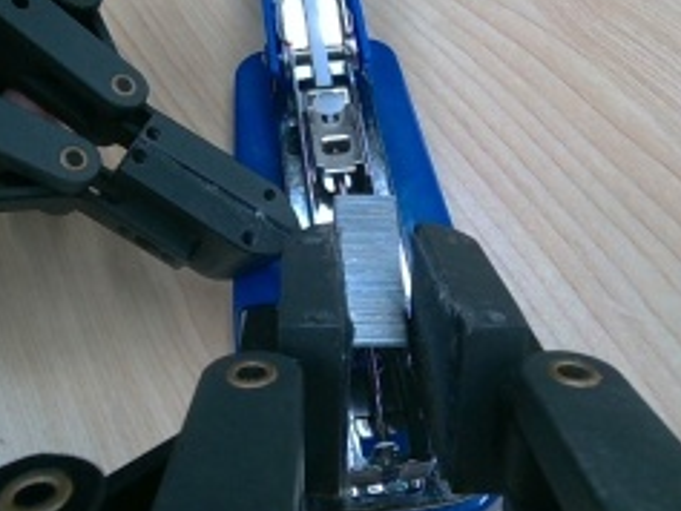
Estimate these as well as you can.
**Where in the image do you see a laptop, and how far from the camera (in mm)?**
The camera can't see the laptop from here.

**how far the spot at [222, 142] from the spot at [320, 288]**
around 115 millimetres

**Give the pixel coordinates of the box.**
I don't see the box anywhere in the frame.

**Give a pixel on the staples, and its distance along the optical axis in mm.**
[374, 279], 99 millimetres

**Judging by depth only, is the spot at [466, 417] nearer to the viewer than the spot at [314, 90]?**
yes

